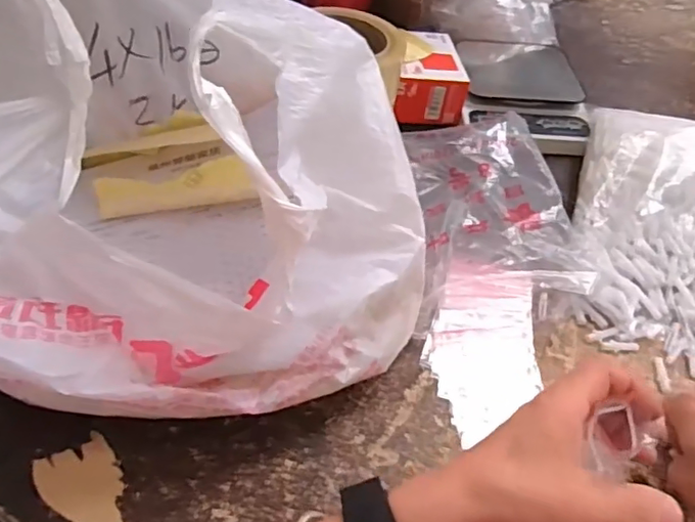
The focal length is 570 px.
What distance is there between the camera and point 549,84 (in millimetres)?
713

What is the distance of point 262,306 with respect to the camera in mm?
359

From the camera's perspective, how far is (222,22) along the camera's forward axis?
27.1cm

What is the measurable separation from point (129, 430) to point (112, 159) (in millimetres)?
222

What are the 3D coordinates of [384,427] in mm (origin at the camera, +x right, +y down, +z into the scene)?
(26, 111, 392)

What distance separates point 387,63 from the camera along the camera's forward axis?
481 mm

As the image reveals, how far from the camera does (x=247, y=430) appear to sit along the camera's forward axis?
1.270 ft

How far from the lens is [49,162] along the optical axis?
34.0cm

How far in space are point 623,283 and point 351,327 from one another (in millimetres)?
256

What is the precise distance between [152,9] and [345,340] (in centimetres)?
27.7

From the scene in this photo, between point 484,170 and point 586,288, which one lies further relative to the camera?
point 484,170

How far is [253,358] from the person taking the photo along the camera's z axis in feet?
1.141

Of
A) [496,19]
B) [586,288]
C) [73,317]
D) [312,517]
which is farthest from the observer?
[496,19]

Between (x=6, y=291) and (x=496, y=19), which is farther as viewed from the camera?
(x=496, y=19)

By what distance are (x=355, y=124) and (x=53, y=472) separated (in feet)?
0.920

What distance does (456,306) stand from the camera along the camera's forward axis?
0.460 meters

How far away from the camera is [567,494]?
25.5cm

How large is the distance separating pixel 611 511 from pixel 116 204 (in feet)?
1.218

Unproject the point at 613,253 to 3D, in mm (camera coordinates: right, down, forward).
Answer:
(234, -7, 498)

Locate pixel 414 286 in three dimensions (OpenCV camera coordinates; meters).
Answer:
(0.047, 0.017, 0.395)

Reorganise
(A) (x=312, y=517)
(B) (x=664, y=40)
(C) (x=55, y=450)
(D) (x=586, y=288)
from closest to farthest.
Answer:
(A) (x=312, y=517)
(C) (x=55, y=450)
(D) (x=586, y=288)
(B) (x=664, y=40)

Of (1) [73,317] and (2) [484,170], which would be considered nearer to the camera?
(1) [73,317]

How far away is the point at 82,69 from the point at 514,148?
1.152 feet
